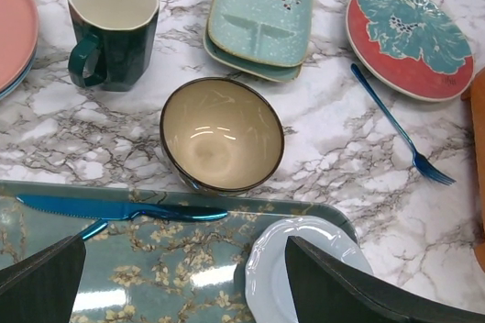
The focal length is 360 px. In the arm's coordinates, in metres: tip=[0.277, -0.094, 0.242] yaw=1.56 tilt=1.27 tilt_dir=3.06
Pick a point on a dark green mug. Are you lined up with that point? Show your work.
Dark green mug: at (112, 7)
Where the gripper would land if it went straight down: (147, 303)
Error right in the image ~ -0.054 m
Error up in the image ~ 0.254 m
Image right, in the arm's axes = (cos(yaw), sin(yaw)) = (cos(1.56), sin(1.56)) = (0.011, 1.000)
Image up, in the arm's axes = (-sin(yaw), cos(yaw)) = (-1.000, 0.011)
Move = error right * image right + error up * image up = -0.054 * (0.011, 1.000) + 0.254 * (-1.000, 0.011) = (-0.255, -0.051) m
Goal = tip + move = (0.277, -0.094) + (-0.255, -0.051) = (0.022, -0.145) m
Length of the move = sqrt((-0.255)**2 + (-0.051)**2) = 0.260 m
Lined up (within 0.02 m)? 0.260 >= 0.02, so no
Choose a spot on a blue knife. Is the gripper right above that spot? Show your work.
Blue knife: at (85, 208)
Where the gripper would land if it went straight down: (147, 303)
Error right in the image ~ -0.067 m
Error up in the image ~ 0.091 m
Image right, in the arm's axes = (cos(yaw), sin(yaw)) = (cos(1.56), sin(1.56)) = (0.011, 1.000)
Image up, in the arm's axes = (-sin(yaw), cos(yaw)) = (-1.000, 0.011)
Move = error right * image right + error up * image up = -0.067 * (0.011, 1.000) + 0.091 * (-1.000, 0.011) = (-0.092, -0.066) m
Goal = tip + move = (0.277, -0.094) + (-0.092, -0.066) = (0.185, -0.160) m
Length of the move = sqrt((-0.092)**2 + (-0.066)**2) = 0.113 m
Lined up (within 0.02 m)? 0.113 >= 0.02, so no
